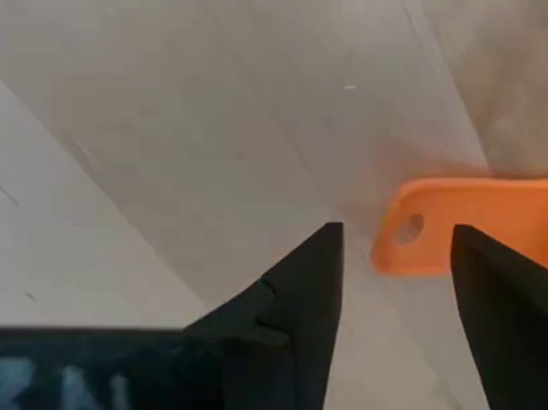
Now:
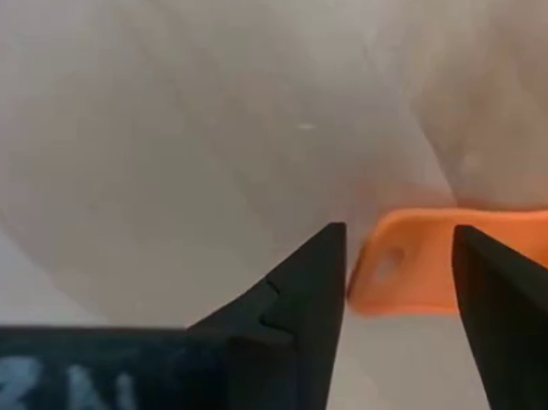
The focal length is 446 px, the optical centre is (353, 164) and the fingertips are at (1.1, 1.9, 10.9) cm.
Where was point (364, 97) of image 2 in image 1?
[404, 62]
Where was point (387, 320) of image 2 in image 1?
[408, 279]
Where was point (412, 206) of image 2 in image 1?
[435, 174]
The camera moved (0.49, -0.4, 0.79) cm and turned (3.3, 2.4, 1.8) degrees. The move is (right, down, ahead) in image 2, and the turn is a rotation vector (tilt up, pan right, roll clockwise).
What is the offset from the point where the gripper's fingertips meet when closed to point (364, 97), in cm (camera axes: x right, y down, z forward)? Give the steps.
Match in image 1: (404, 62)
Lens distortion: small
Without the rotation = (404, 62) rotated by (-3.3, -2.4, -1.8) degrees = (382, 88)
Parallax in x = 382 - 364 = 18 px
Pixels from centre = 382 - 353 = 29 px
Depth = (focal length * move right - pixels from centre * move ahead) / parallax = (446 * 0.49 - 29 * 0.79) / 18 = (218.54 - 22.91) / 18 = 195.63 / 18 = 10.9 cm
Right of the camera = (x - centre x) * depth / focal length = (364 - 353) * 10.9 / 446 = 0.3 cm
Down from the camera = (y - centre y) * depth / focal length = (97 - 164) * 10.9 / 446 = -1.6 cm
Offset = (right, down, depth) - fingertips = (0.3, -1.6, 10.9) - (1.1, 1.9, 10.9) = (-0.8, -3.5, 0.0) cm
If I closed now, would that point be between the fingertips? no
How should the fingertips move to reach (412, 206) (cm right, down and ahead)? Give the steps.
Match in image 1: (435, 174)
Lens distortion: small
Without the rotation = (435, 174) rotated by (-3.3, -2.4, -1.8) degrees = (417, 197)
Parallax in y = 197 - 206 = -9 px, too small to triangulate
Depth by eye ≈ 11.7 cm
Right of the camera = (x - centre x) * depth / focal length = (412 - 353) * 11.7 / 446 = 1.5 cm
Down from the camera = (y - centre y) * depth / focal length = (206 - 164) * 11.7 / 446 = 1.1 cm
Offset = (right, down, depth) - fingertips = (1.5, 1.1, 11.7) - (1.1, 1.9, 10.9) = (0.4, -0.8, 0.8) cm
If I closed now, would that point be between the fingertips? maybe
